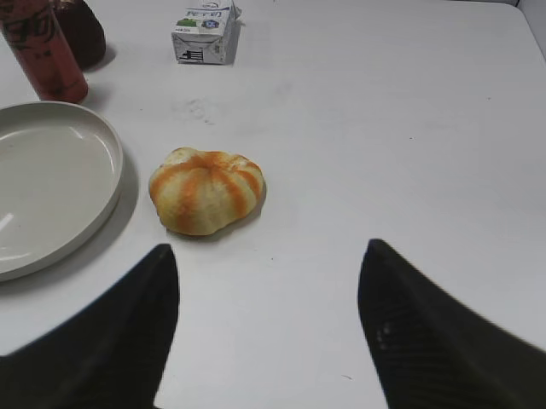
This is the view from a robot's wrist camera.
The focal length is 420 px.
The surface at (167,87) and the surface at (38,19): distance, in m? 0.154m.
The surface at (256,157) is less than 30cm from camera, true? No.
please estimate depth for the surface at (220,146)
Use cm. 47.3cm.
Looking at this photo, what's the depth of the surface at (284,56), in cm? 56.9cm.
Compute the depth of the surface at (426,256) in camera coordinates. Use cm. 37.2cm.
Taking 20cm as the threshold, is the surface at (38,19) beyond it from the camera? Yes.
